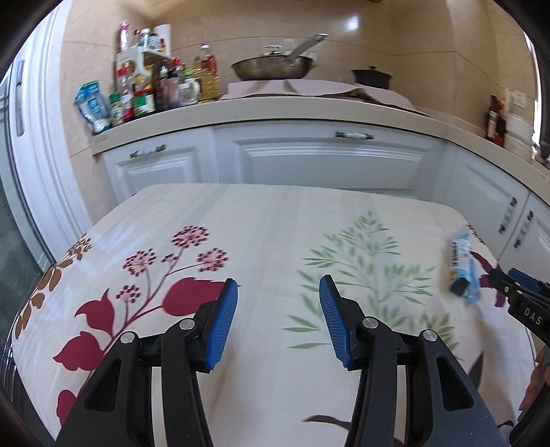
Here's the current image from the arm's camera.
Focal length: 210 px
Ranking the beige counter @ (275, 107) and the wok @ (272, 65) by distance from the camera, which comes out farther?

The wok is the more distant one.

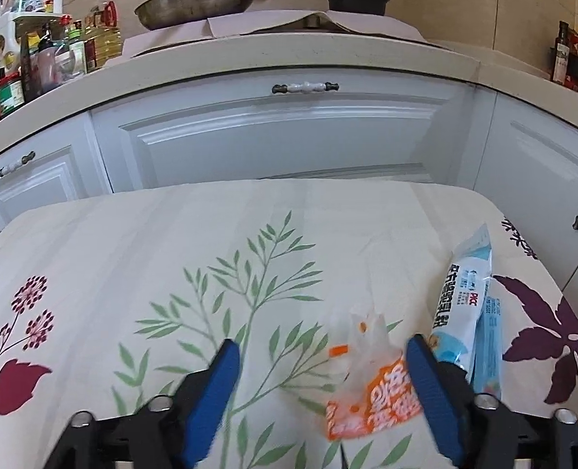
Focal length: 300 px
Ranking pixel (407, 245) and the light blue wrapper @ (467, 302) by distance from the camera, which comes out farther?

Pixel (407, 245) is the more distant one.

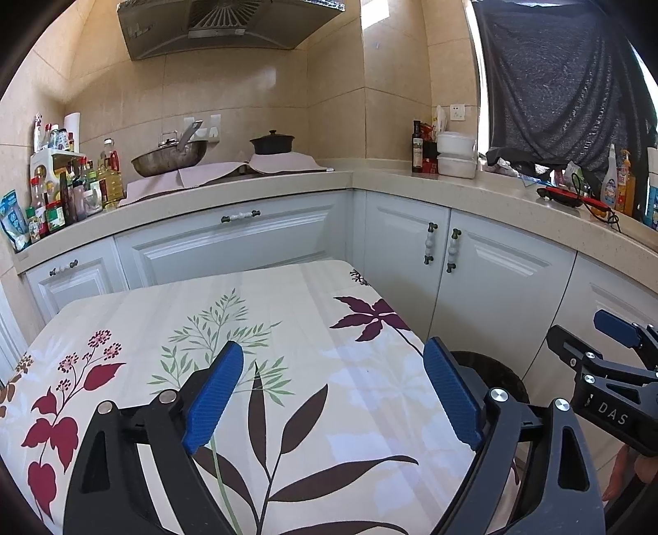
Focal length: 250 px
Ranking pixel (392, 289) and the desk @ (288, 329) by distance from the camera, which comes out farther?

Pixel (392, 289) is the more distant one.

